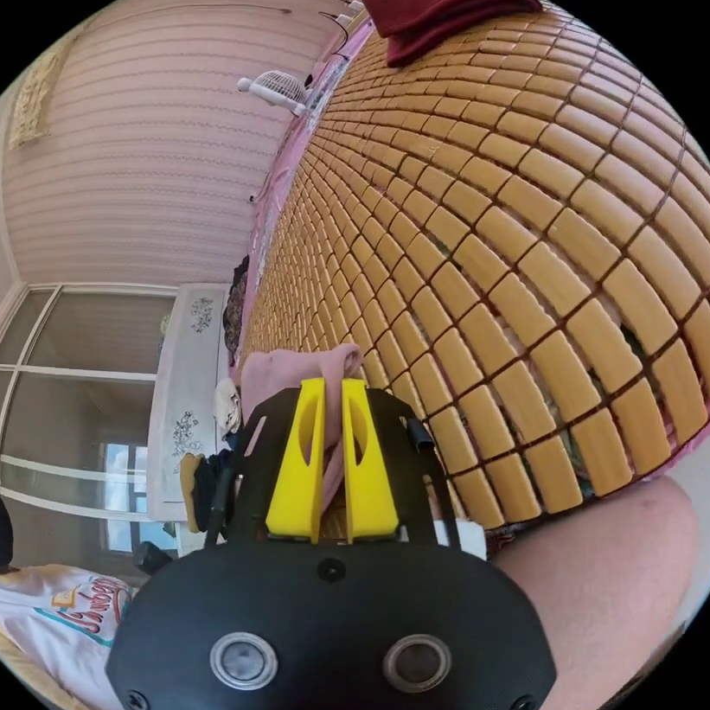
**Question:** Not the pixel distance, the real one: how far is the surface at [432, 285] from the surface at [273, 307]? In centimetres, please. Number only.
**Answer:** 49.1

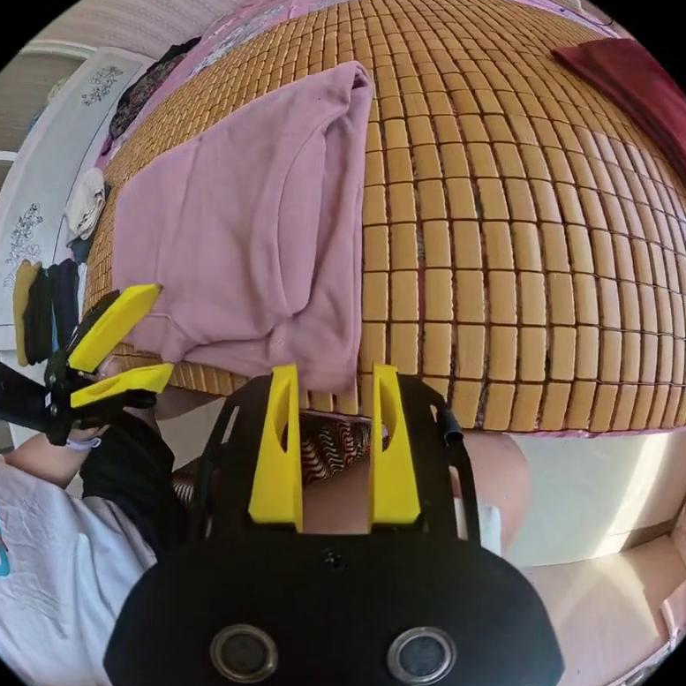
**Question:** Not the pixel distance, the real one: how far is the surface at [515, 337] from the surface at [224, 384]? In centimetres, please. Number only.
**Answer:** 28.6

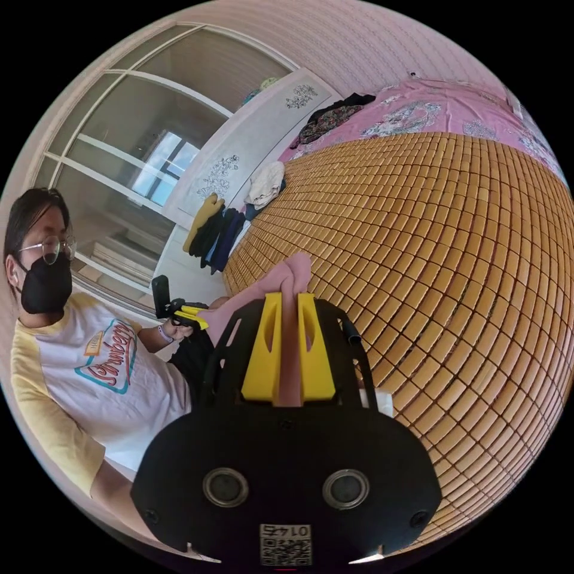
**Question:** Not the pixel distance, the real one: how far is the surface at [180, 365] from the surface at [400, 170]? In centimetres, please. Number only.
**Answer:** 82.2

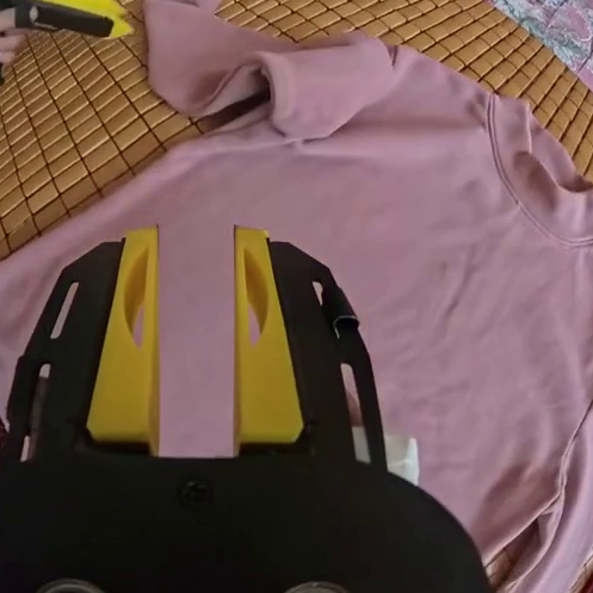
**Question:** Not the pixel distance, the real one: how far is the surface at [393, 107] from the surface at [453, 391]? In centimetres, please. Number only.
**Answer:** 26.1

